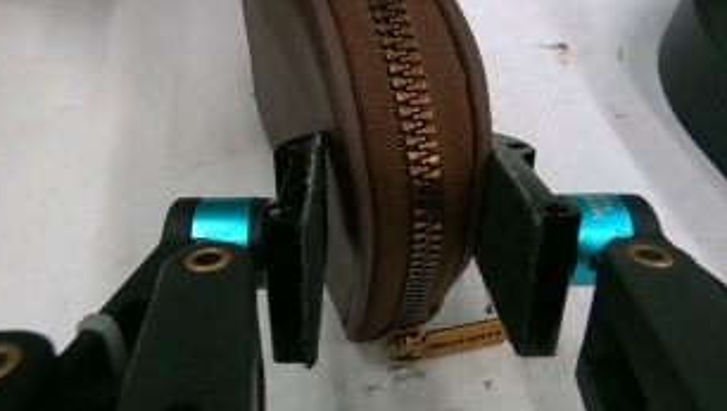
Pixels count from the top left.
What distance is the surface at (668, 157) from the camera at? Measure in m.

approx. 0.172 m

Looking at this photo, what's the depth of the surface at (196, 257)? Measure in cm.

approx. 7.4 cm

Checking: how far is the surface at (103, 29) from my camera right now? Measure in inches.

approx. 9.1 in

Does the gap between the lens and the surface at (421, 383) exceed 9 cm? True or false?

true

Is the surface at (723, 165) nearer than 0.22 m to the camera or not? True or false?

true

